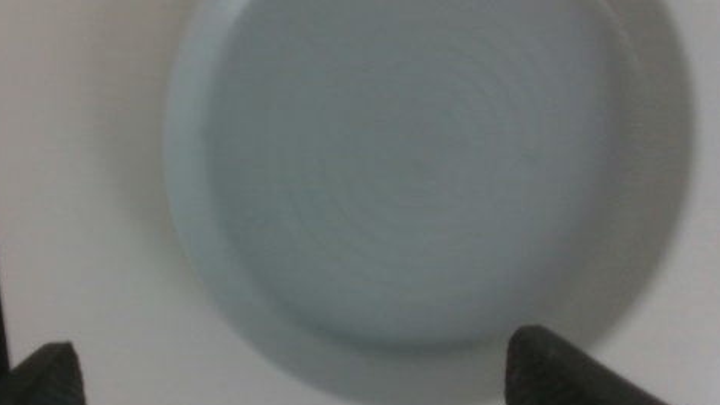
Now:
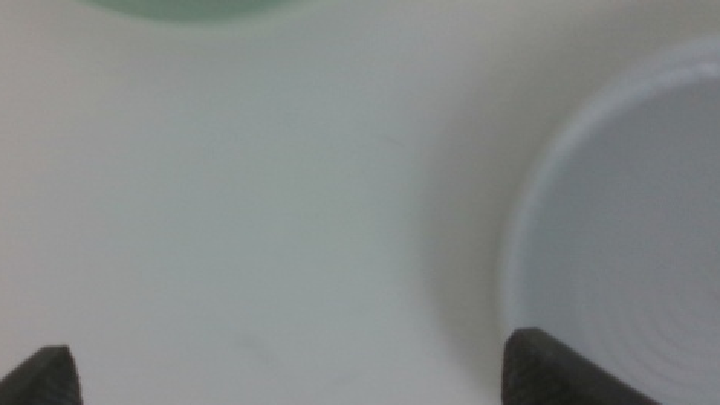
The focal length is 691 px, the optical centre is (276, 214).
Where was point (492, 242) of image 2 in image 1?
out of view
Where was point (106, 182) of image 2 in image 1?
out of view
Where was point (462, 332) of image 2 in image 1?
out of view
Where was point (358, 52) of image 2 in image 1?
out of view
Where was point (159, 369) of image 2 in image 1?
out of view
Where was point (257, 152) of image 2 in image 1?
out of view
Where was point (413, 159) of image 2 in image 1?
out of view
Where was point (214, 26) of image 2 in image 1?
out of view
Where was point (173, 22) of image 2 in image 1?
out of view
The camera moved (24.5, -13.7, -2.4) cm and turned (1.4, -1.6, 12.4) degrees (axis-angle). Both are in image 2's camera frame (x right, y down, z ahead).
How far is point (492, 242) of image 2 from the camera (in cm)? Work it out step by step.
Match in image 1: out of view, so can't triangulate
Estimated depth ≈ 27.5 cm
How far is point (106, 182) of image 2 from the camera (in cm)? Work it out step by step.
Match in image 1: out of view, so can't triangulate
Estimated depth ≈ 27.3 cm
